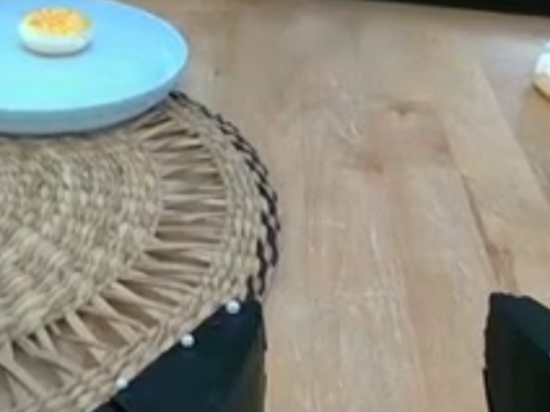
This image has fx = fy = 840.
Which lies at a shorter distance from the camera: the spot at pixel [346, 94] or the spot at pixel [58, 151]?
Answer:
spot at pixel [58, 151]
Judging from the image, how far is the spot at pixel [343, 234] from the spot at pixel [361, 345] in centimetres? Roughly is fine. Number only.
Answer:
8
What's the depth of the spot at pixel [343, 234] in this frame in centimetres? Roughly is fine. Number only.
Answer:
43
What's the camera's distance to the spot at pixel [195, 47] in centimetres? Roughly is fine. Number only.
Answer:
62
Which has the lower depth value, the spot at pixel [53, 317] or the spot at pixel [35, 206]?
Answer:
spot at pixel [53, 317]
